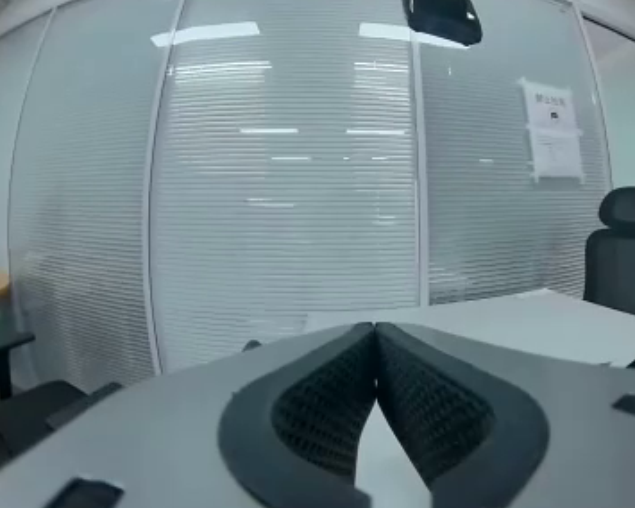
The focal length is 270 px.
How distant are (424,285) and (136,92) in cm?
144.6

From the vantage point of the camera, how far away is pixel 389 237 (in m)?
0.965

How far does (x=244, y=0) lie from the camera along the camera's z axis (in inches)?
33.84

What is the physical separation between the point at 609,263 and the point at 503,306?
43.5cm

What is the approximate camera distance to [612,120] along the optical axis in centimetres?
76.7

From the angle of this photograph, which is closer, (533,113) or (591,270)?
(591,270)

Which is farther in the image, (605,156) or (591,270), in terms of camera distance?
(605,156)

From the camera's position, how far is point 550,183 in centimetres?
86.4

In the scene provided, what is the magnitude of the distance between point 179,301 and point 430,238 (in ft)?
3.315

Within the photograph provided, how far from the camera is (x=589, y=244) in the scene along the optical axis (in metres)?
0.710

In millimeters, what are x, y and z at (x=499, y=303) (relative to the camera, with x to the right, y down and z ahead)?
(631, 204, 831)

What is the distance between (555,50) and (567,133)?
45.4cm

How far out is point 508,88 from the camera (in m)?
0.812

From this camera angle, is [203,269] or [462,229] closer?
[462,229]

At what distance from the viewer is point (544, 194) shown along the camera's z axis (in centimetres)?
87.5

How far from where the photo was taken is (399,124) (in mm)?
892

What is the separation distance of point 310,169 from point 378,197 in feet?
0.891

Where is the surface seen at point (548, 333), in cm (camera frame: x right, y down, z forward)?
(55.9, 23.6, 53.3)

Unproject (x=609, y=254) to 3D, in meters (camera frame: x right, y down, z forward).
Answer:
(1.010, 0.069, 0.626)

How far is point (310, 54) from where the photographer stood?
34.59 inches

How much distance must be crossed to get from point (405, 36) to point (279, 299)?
1.170 meters
